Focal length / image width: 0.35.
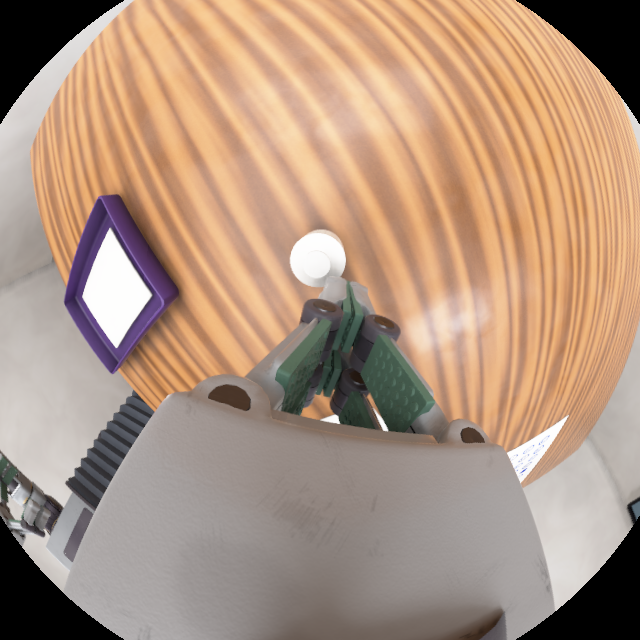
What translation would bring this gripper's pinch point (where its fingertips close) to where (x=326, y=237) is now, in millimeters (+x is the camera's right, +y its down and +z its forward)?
(-5, -56, 6)

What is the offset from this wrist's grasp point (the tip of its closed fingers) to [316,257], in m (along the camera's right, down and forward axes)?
(-0.011, -0.042, 0.002)

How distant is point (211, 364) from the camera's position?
0.241 meters

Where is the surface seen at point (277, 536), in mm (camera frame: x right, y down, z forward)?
(-5, 26, 18)

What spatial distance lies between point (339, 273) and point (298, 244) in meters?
0.032

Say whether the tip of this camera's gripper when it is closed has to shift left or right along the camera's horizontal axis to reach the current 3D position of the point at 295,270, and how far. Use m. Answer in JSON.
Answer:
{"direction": "left", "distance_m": 0.025}

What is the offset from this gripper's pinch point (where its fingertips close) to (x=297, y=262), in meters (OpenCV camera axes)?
(-0.023, -0.042, 0.011)

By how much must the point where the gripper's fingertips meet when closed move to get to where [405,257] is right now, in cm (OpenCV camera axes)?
(6.2, -5.7, 4.5)

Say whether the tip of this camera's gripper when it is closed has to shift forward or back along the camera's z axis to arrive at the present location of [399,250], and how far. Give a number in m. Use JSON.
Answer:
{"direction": "forward", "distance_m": 0.043}

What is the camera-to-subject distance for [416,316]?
197 mm

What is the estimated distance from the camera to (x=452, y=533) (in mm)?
19

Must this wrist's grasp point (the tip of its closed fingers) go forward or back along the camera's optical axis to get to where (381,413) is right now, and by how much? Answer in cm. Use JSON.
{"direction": "back", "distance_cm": 5.9}

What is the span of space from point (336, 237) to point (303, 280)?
0.041m

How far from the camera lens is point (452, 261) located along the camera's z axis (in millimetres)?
171

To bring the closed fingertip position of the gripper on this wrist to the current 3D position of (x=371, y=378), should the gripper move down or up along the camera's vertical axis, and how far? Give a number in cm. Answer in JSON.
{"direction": "down", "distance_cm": 1.7}

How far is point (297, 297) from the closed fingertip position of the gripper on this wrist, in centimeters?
7.8

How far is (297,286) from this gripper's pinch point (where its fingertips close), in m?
0.077

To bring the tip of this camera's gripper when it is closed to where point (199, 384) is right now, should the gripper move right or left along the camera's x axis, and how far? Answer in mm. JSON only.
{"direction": "left", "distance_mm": 32}

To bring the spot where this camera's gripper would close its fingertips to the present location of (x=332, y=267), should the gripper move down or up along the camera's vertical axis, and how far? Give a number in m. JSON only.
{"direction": "up", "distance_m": 0.038}

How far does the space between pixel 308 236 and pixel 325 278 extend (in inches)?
1.14
